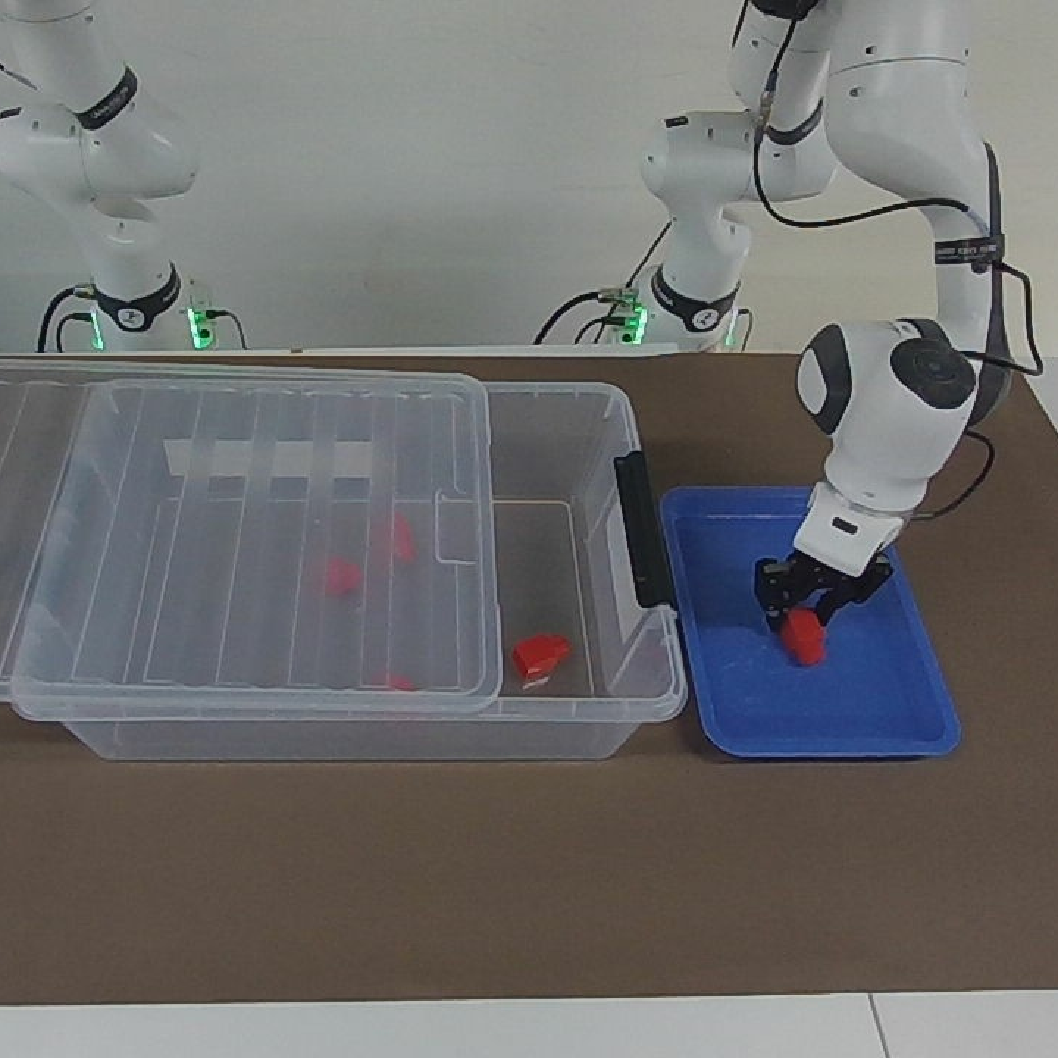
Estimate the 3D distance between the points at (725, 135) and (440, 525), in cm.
64.1
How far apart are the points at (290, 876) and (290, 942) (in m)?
0.057
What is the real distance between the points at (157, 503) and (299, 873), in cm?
37.5
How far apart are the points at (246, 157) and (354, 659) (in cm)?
123.2
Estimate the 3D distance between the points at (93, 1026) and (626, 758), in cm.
54.6
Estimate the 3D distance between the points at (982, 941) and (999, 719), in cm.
23.9
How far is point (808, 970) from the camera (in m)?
0.799
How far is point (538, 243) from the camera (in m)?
1.855
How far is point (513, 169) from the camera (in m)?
1.716
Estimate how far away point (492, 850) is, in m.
0.862
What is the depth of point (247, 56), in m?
1.528
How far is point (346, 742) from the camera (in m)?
0.920
